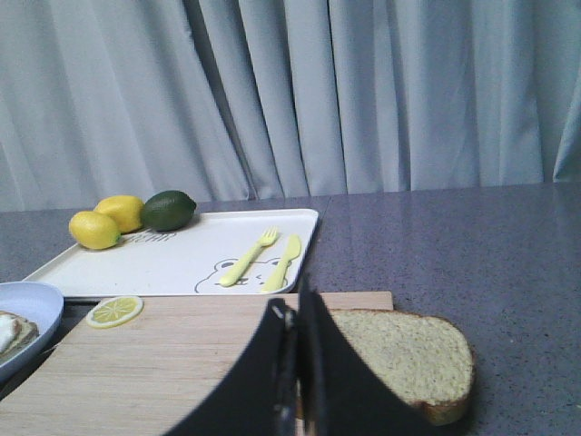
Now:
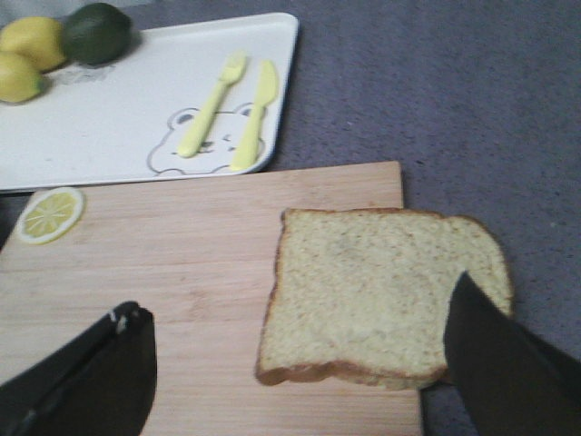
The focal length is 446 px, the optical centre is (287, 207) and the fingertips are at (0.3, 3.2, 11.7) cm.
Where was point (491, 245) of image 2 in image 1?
[457, 335]
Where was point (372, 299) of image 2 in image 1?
[366, 359]
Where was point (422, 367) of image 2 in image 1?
[404, 400]
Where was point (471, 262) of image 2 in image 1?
[442, 343]
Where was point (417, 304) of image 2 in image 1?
[400, 364]
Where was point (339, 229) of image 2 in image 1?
[343, 319]
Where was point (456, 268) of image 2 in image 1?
[431, 346]
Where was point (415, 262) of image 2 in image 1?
[400, 341]
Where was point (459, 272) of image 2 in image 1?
[433, 348]
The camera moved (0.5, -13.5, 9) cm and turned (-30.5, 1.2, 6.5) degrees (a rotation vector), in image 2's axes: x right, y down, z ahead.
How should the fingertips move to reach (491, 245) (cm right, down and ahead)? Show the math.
In image 1: (457, 335)
Lens distortion: small
Without the rotation = (457, 335) rotated by (30.5, -1.2, -6.5) degrees = (446, 72)
Parallax in y = 72 − 245 = -173 px
Pixels from centre = 72 − 207 = -135 px
Depth = (focal length × move down − pixels from centre × move ahead) / parallax = (446 × (-13.5) − (-135) × 9) / (-173) = (-6021 − (-1215)) / (-173) = -4806 / (-173) = 27.8 cm
Right of the camera = (x − centre x) × depth / focal length = (491 − 287) × 27.8 / 446 = 12.7 cm
Down from the camera = (y − centre y) × depth / focal length = (245 − 207) × 27.8 / 446 = 2.4 cm
Offset = (right, down, depth) − fingertips = (12.7, 2.4, 27.8) − (0.3, 3.2, 11.7) = (12.4, -0.8, 16.1) cm
Would the fingertips close on that exact spot? no
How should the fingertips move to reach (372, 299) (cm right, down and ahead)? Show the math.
In image 1: (366, 359)
Lens distortion: small
Without the rotation = (366, 359) rotated by (30.5, -1.2, -6.5) degrees = (357, 106)
Parallax in y = 106 − 299 = -193 px
Pixels from centre = 106 − 207 = -101 px
Depth = (focal length × move down − pixels from centre × move ahead) / parallax = (446 × (-13.5) − (-101) × 9) / (-193) = (-6021 − (-909)) / (-193) = -5112 / (-193) = 26.5 cm
Right of the camera = (x − centre x) × depth / focal length = (372 − 287) × 26.5 / 446 = 5.1 cm
Down from the camera = (y − centre y) × depth / focal length = (299 − 207) × 26.5 / 446 = 5.5 cm
Offset = (right, down, depth) − fingertips = (5.1, 5.5, 26.5) − (0.3, 3.2, 11.7) = (4.8, 2.3, 14.8) cm
Would the fingertips close on that exact spot? no
